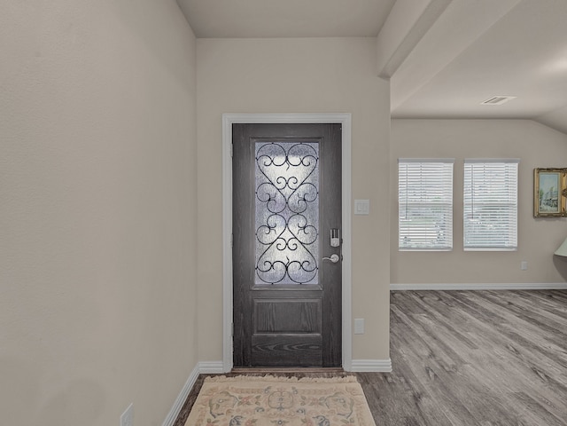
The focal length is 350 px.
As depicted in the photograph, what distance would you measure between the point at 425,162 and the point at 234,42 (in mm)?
3786

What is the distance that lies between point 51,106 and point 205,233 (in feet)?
5.95

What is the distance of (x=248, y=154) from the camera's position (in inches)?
112

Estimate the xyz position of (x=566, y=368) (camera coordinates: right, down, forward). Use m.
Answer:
(2.35, 1.29, 2.88)

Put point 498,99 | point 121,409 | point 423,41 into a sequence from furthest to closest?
point 498,99, point 423,41, point 121,409

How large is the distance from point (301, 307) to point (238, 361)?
682mm

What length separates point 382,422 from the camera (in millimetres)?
2141

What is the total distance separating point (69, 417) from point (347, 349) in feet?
6.86

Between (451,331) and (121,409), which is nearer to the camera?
(121,409)

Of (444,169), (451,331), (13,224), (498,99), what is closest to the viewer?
(13,224)

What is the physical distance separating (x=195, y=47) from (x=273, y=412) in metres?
2.75

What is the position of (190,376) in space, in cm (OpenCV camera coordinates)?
(-69, 122, 259)

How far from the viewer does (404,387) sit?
2557 mm

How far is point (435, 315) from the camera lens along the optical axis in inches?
168

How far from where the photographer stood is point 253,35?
2.77 m

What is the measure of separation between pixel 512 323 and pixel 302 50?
12.4 ft

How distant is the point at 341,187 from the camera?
2.82m

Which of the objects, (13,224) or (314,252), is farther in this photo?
(314,252)

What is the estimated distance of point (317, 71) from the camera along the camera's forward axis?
280cm

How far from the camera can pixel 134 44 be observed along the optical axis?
1.66 m

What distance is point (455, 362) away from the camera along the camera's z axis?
9.76 ft

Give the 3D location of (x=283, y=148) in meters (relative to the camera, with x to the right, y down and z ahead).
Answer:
(0.00, -0.53, 2.85)

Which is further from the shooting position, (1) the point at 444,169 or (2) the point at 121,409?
(1) the point at 444,169
